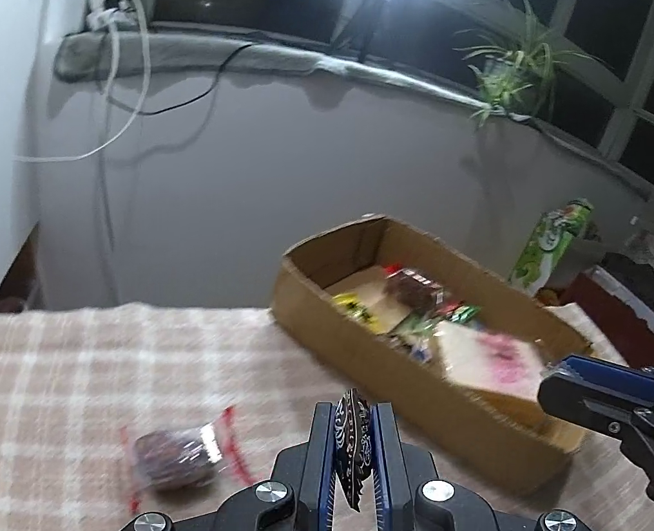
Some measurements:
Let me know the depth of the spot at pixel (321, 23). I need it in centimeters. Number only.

121.7

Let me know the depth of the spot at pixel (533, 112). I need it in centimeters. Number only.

67.2

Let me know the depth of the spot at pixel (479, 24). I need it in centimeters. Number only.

127.8

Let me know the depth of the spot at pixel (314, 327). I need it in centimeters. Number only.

29.1

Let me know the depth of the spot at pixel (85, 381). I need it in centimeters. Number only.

22.8

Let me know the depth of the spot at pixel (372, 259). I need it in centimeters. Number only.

43.2

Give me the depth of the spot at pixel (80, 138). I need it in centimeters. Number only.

53.8

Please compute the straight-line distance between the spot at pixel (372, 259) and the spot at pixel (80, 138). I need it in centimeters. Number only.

51.4

